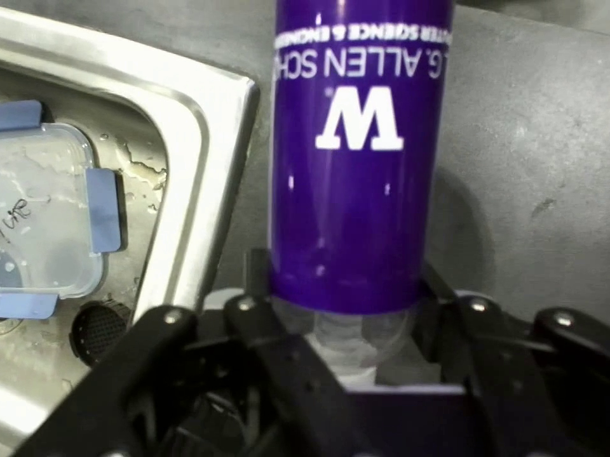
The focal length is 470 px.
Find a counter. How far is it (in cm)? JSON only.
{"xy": [554, 191], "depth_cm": 23.6}
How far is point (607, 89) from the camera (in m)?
0.23
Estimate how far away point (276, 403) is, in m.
0.09
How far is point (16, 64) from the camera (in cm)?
31.2
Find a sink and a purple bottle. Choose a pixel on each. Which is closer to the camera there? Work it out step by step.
Sink: pixel (196, 120), depth ≈ 28.0 cm
Purple bottle: pixel (358, 185), depth ≈ 12.4 cm
Depths: 12.4 < 28.0
Answer: purple bottle
